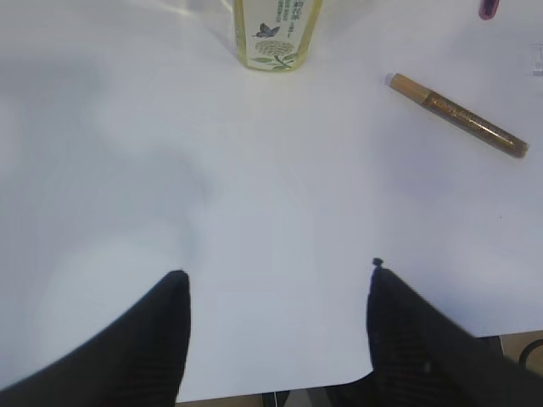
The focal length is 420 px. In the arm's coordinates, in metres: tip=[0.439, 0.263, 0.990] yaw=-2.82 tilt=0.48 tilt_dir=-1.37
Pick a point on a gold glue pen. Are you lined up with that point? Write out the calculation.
Gold glue pen: at (458, 114)
Spot straight below the gripper: (257, 258)
Offset right in the image ≈ 0.168 m
Offset up in the image ≈ 0.124 m
Image right, in the arm's axes = (cos(yaw), sin(yaw)) = (cos(-2.82), sin(-2.82)) = (-0.949, -0.316)
Image up, in the arm's axes = (-sin(yaw), cos(yaw)) = (0.316, -0.949)
Move = offset right × image right + offset up × image up = 0.168 × (-0.949, -0.316) + 0.124 × (0.316, -0.949) = (-0.120, -0.171) m
Target = tip + move = (0.439, 0.263) + (-0.120, -0.171) = (0.319, 0.092) m
Distance to move = √((-0.120)² + (-0.171)²) = 0.209 m
Lined up (within 0.02 m)? 0.209 ≥ 0.02, so no
